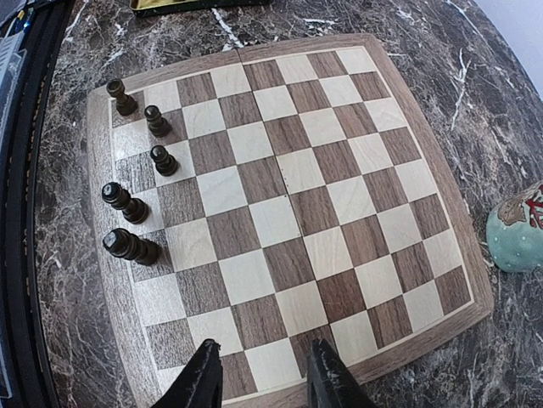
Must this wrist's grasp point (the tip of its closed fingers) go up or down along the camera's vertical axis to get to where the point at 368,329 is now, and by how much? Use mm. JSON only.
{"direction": "down", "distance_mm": 32}

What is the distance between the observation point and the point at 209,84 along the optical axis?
0.735 feet

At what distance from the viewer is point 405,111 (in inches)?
8.85

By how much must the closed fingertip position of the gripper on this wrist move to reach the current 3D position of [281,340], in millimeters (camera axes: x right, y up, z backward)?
(11, -35, -80)

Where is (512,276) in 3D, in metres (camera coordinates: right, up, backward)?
(0.260, -0.075, -0.222)

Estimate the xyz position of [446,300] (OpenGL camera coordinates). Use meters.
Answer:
(0.138, -0.072, -0.183)

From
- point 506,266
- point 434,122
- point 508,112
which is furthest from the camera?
point 508,112

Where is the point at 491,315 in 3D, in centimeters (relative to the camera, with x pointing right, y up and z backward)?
(22.2, -10.8, -21.0)

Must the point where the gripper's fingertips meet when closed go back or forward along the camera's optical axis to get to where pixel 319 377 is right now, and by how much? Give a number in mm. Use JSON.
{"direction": "back", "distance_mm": 18}

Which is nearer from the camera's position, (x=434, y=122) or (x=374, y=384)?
(x=374, y=384)

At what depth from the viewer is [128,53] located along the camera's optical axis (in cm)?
26.2

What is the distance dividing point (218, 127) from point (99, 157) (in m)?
0.097

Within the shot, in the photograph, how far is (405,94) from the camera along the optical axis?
0.230 metres

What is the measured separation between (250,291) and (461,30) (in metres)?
0.478

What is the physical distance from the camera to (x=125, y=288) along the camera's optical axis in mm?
176

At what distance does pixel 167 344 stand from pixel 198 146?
0.140m

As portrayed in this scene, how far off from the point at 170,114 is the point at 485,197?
0.314 metres

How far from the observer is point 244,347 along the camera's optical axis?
0.561 feet

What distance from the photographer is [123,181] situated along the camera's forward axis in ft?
0.646

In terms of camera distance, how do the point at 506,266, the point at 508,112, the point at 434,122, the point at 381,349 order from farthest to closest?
1. the point at 508,112
2. the point at 434,122
3. the point at 506,266
4. the point at 381,349

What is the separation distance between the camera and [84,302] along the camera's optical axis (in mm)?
192

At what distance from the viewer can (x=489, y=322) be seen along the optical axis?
208mm

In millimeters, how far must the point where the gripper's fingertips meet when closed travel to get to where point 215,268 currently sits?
97

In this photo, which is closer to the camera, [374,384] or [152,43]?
[374,384]

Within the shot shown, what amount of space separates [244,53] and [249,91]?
0.149 feet

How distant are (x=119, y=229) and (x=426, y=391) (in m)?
0.265

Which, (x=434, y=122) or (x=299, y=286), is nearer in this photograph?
(x=299, y=286)
